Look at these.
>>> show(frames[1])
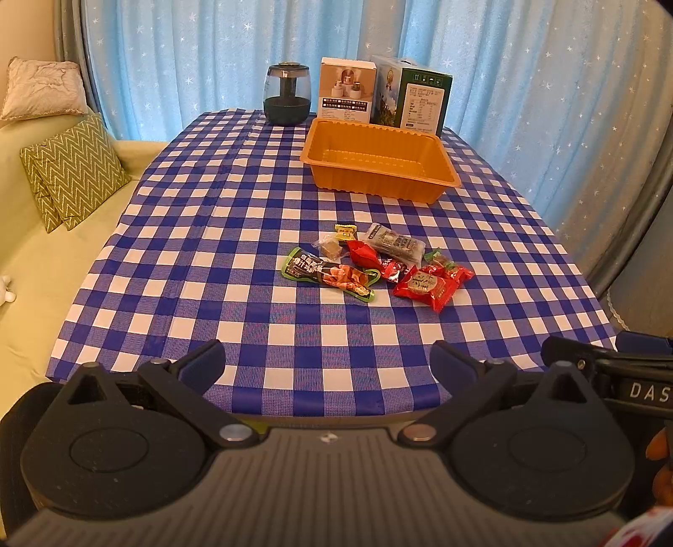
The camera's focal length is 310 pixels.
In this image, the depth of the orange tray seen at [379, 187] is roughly 52.5 cm.
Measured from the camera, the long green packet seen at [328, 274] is 37.4 cm away.
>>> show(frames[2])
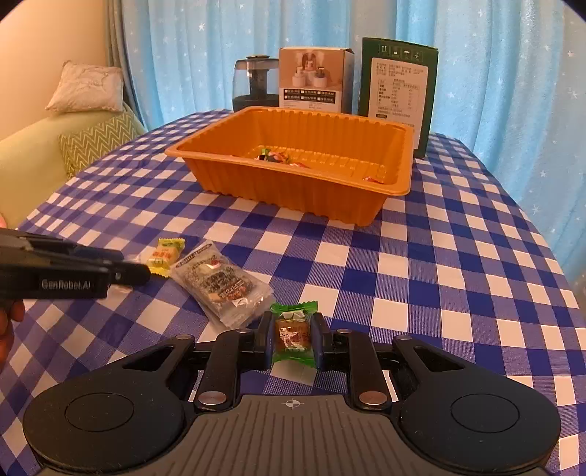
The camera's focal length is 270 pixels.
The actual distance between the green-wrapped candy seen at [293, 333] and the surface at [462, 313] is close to 15.1 cm.
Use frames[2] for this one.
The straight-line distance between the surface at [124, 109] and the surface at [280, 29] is 95.2 cm.
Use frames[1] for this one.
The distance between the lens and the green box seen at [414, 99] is 62.5 cm.
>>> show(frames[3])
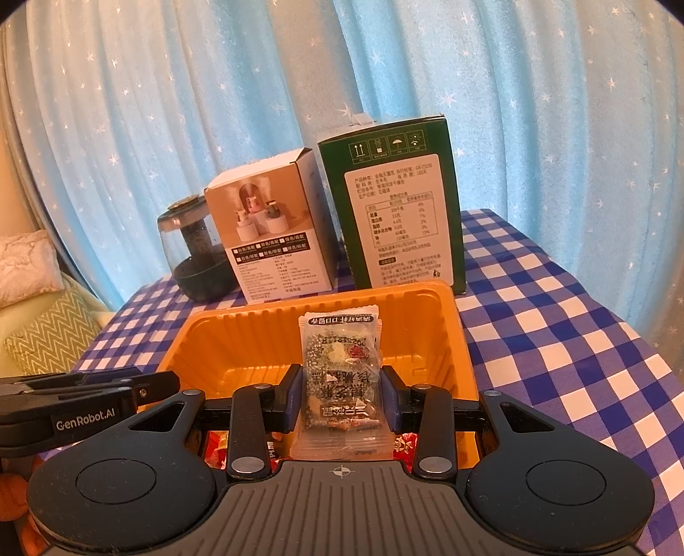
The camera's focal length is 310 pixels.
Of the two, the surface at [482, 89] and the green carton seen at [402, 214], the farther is the surface at [482, 89].
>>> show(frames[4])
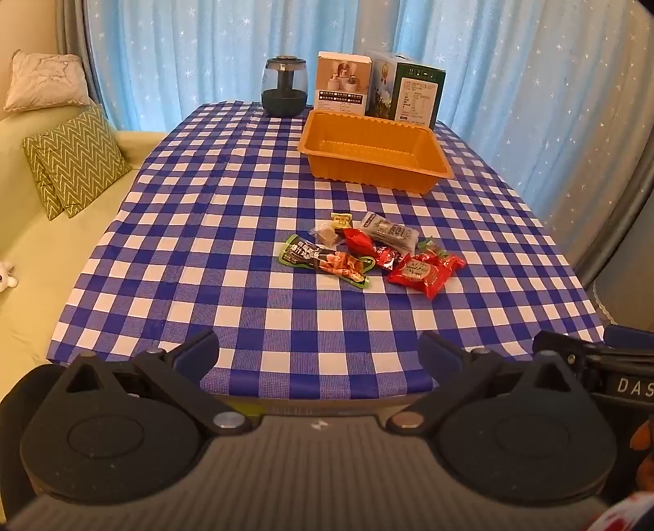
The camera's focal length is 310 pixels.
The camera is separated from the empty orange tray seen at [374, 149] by 64.3 cm.
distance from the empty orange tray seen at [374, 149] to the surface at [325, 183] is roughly 18.9 cm
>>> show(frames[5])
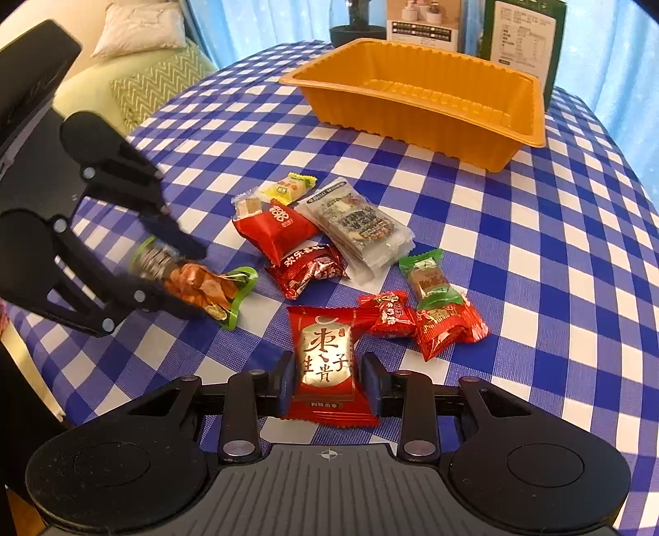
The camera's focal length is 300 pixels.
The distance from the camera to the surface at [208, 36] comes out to 102.3 cm.
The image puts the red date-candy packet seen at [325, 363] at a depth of 13.3 cm.
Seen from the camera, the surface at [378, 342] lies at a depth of 18.0 cm.
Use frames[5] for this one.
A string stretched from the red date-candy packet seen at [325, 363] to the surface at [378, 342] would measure 5.7 cm.
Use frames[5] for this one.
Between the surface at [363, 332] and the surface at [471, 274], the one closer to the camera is the surface at [363, 332].
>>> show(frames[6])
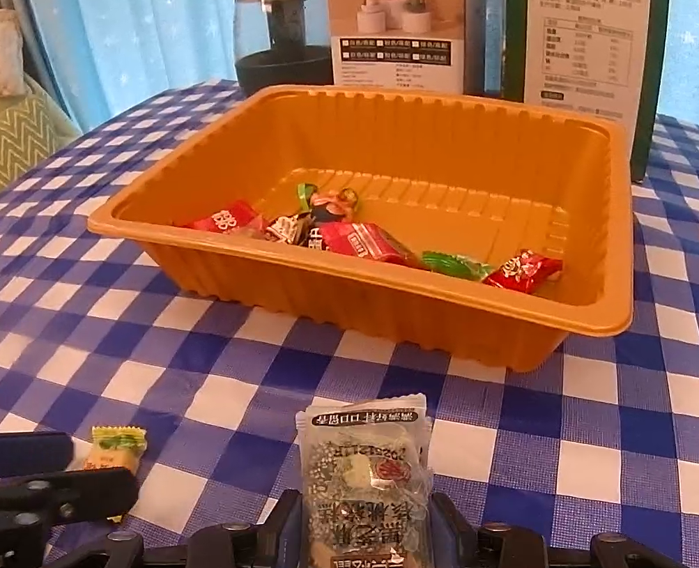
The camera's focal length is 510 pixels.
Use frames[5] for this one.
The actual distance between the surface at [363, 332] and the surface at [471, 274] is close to 10.2 cm.
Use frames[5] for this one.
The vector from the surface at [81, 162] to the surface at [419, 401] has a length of 20.6 cm.
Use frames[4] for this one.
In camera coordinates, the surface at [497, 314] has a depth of 35.4 cm.
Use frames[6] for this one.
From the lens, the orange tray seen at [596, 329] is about 17.2 cm away.
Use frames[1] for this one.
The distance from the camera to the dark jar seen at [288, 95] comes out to 74.1 cm.
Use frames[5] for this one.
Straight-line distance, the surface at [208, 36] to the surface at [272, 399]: 161.7 cm.
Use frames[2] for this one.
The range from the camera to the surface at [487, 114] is 55.2 cm.
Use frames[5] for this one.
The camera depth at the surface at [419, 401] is 7.6 cm.
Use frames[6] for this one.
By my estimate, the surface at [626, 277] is 19.1 cm from the camera.
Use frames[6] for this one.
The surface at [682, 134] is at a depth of 51.4 cm.
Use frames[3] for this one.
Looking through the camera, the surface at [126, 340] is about 46.7 cm away.
